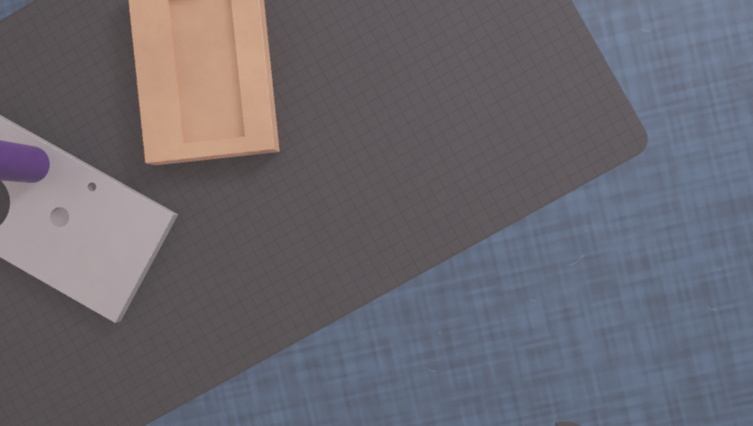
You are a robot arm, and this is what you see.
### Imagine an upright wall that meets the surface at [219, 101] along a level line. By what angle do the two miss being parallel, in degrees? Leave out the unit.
90

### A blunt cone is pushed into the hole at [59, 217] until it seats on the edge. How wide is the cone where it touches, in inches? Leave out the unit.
0.6

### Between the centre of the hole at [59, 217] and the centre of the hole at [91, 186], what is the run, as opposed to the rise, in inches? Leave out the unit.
1.3

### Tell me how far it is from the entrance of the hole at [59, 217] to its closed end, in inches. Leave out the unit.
0.2

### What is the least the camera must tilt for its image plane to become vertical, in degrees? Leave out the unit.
87

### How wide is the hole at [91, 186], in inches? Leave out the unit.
0.3

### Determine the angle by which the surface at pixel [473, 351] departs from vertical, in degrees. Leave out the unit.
90

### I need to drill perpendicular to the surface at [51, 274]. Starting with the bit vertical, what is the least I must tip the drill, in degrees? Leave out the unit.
0

